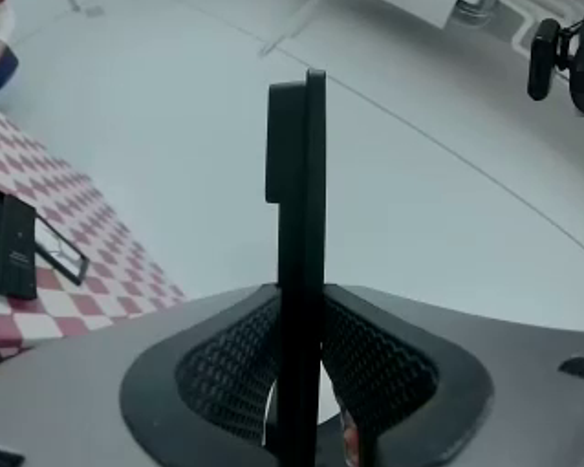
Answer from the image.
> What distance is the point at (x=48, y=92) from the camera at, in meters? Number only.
1.474
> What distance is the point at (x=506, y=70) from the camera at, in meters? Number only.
1.376
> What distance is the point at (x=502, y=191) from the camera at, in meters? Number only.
1.243
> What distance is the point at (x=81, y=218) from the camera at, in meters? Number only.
0.879
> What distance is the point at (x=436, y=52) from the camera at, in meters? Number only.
1.420
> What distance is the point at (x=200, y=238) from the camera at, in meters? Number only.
1.268
